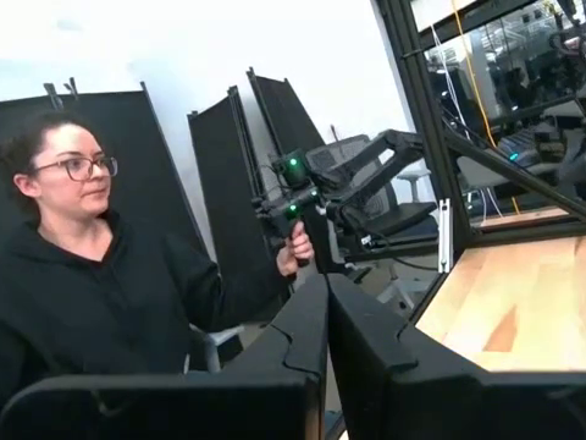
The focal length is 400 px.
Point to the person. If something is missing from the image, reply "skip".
[66, 304]
